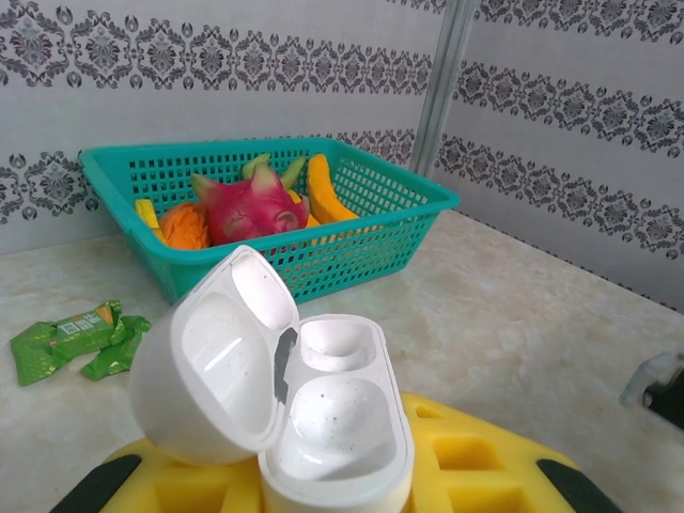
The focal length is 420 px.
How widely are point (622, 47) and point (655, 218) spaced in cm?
24.7

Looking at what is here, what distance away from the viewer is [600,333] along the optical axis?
47.0cm

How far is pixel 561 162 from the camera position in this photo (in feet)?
2.225

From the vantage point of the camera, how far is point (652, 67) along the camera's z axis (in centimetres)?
56.7

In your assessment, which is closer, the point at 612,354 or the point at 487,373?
the point at 487,373

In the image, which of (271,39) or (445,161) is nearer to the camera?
(271,39)

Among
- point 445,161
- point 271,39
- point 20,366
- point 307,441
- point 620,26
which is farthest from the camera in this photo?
point 445,161

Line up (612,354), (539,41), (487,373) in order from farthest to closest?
1. (539,41)
2. (612,354)
3. (487,373)

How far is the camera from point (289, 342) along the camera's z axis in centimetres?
8.5

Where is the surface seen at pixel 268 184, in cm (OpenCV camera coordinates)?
(-6.6, -7.6, 42.3)

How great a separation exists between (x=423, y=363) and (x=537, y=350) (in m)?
0.133

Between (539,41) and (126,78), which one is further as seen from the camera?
(539,41)

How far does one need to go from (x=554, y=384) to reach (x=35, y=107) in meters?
0.558

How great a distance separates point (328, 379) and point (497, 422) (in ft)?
1.031

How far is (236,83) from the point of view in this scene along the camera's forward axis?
1.741 feet

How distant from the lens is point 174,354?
0.162 ft

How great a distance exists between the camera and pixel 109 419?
288mm

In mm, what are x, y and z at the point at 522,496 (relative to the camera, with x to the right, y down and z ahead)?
(25, 32, 55)

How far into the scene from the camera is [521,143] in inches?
28.28

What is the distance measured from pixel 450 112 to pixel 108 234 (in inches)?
24.66

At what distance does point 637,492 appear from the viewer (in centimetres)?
29.8

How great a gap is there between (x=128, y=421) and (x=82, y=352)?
0.263ft

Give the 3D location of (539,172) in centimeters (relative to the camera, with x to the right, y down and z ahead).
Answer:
(34.6, -14.8, 70.7)
